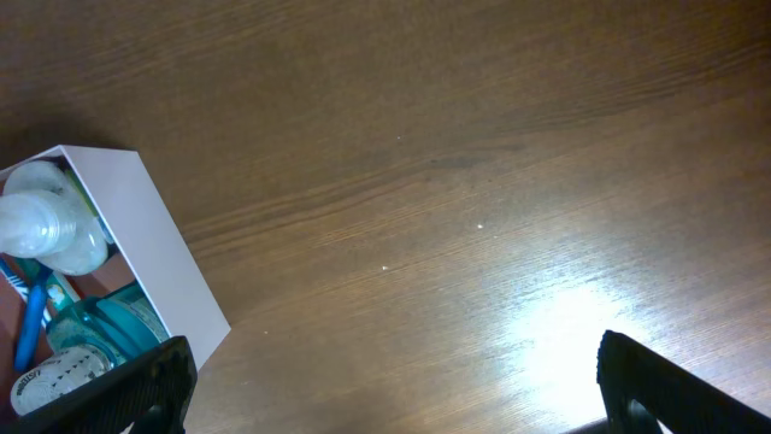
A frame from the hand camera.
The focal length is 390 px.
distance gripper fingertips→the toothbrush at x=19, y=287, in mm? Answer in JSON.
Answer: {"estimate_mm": 414}
